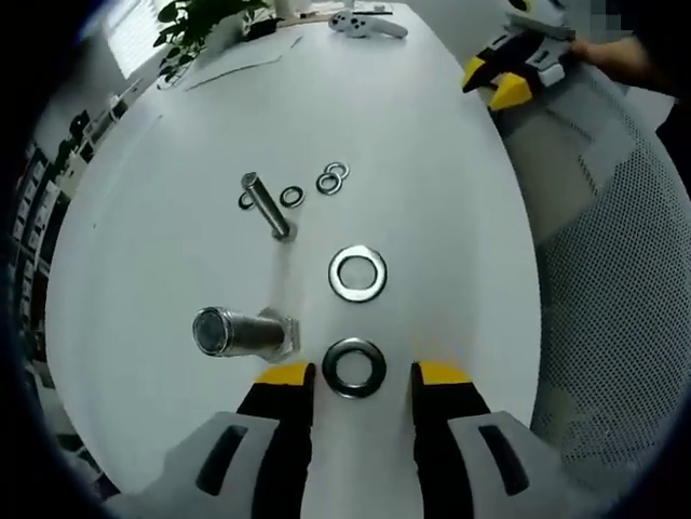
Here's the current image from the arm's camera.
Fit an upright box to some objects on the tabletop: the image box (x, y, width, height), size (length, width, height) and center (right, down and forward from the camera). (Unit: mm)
metal bolt: [192, 307, 106, 55], [26, 25, 68], [-42, 36, 100] mm
metal bolt: [241, 172, 55, 69], [13, 10, 62], [-43, -27, 126] mm

